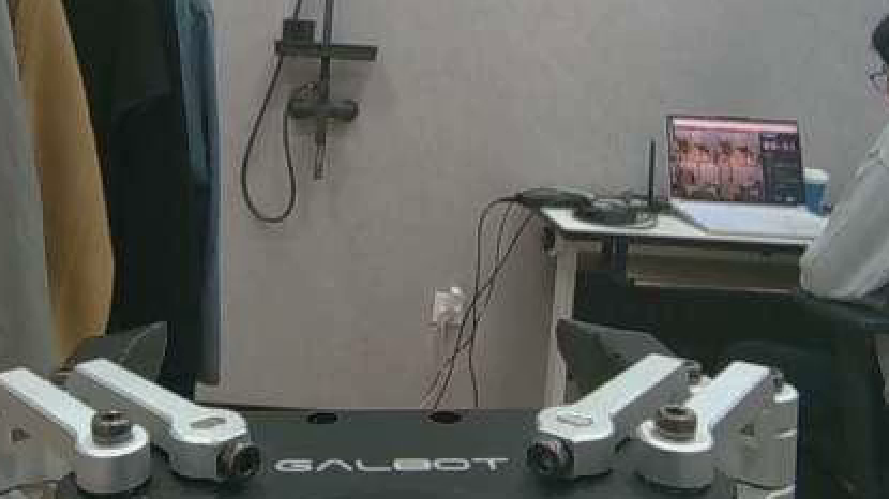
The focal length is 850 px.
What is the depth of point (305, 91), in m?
2.322
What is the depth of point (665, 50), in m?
2.303
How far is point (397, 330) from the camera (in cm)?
241.5
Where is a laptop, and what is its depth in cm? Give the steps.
Pixel: (733, 165)
Edge pixels: (670, 174), (801, 181)
Size in pixels = sqrt((801 - 670)^2 + (181 - 174)^2) = 131 px
Physical size ≈ 33.2 cm
Depth = focal length * physical size / size in pixels = 850 * 33.2 / 131 = 215.4 cm
